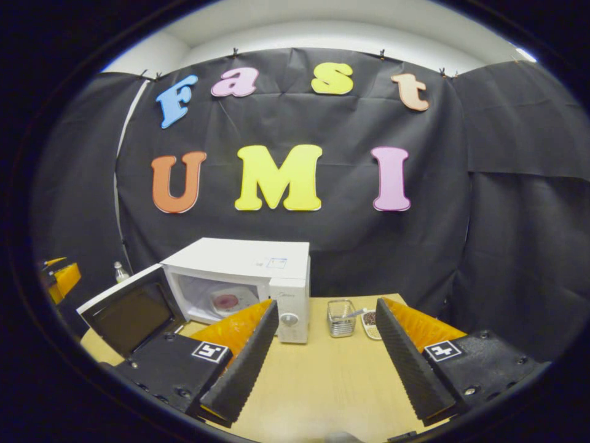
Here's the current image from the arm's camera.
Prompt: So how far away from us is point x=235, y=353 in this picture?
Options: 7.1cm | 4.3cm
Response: 7.1cm

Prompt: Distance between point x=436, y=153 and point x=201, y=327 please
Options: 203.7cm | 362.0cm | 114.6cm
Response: 114.6cm

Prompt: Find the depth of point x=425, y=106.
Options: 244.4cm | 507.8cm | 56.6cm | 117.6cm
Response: 56.6cm

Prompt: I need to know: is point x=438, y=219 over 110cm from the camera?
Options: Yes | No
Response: No

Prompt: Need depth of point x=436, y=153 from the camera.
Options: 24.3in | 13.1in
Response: 24.3in

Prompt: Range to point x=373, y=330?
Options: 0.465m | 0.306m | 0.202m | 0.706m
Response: 0.465m

